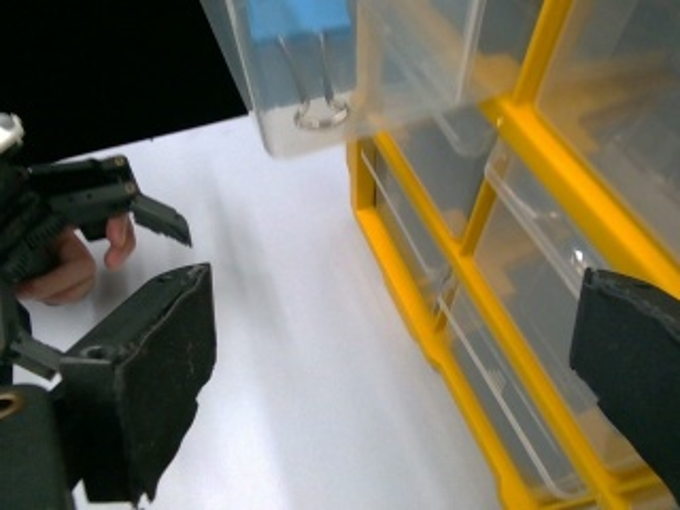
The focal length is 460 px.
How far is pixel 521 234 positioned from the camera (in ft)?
0.626

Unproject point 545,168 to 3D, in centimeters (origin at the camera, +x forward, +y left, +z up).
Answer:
(15.4, -6.9, 2.9)

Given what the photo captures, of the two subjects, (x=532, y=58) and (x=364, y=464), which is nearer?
(x=532, y=58)

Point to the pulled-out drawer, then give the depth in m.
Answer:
(324, 73), 0.133 m

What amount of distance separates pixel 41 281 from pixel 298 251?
184 mm

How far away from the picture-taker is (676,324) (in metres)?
0.072

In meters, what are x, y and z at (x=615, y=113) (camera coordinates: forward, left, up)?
(0.133, -0.081, 0.041)

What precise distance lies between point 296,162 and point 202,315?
37.5 cm

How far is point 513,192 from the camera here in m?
0.170

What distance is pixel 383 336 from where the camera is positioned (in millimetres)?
348

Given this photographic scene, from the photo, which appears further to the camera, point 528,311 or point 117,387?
point 528,311

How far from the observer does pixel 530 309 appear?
20.1 centimetres

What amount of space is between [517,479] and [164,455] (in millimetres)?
253

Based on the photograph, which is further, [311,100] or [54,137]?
[54,137]

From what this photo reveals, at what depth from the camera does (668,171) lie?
12.3 centimetres

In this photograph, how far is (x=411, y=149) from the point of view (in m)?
0.269

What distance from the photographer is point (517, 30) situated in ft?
0.472

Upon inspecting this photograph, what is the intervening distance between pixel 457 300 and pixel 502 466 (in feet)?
0.362
